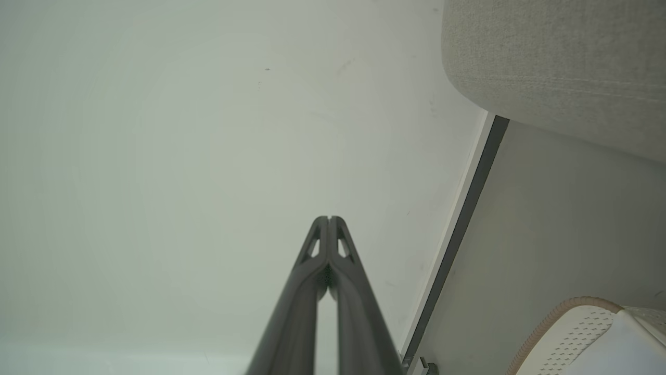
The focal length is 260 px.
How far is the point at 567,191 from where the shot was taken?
1.582ft

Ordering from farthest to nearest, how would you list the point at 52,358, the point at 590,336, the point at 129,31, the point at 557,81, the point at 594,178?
the point at 52,358 → the point at 129,31 → the point at 594,178 → the point at 590,336 → the point at 557,81

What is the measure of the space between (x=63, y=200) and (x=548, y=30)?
0.998 meters

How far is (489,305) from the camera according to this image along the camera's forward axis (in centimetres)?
67.6

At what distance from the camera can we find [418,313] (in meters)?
0.954

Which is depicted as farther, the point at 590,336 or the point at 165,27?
the point at 165,27

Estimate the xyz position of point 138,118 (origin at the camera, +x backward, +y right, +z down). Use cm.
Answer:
(-57.3, -44.6, -20.5)

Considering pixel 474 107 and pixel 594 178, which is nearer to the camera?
pixel 594 178

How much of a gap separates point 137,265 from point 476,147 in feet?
3.408

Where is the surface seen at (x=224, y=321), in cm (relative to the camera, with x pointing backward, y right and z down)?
(-91.2, -39.1, 40.9)

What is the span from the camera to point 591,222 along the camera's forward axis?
43.6 centimetres

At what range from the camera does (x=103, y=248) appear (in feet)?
2.393

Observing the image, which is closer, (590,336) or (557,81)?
(557,81)

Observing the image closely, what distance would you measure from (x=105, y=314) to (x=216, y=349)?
0.402 m

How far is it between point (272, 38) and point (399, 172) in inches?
16.86

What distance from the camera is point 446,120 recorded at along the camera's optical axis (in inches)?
24.76

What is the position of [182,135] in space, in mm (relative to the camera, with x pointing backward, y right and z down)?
(-599, -355, -172)

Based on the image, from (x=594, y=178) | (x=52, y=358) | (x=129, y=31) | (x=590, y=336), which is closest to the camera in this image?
(x=590, y=336)

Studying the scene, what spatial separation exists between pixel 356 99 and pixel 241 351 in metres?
1.007

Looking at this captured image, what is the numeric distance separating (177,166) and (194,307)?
1.674ft

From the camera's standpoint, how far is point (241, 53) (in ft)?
1.733

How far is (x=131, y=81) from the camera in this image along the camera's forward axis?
1.758 ft

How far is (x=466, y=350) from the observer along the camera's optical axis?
0.754 metres
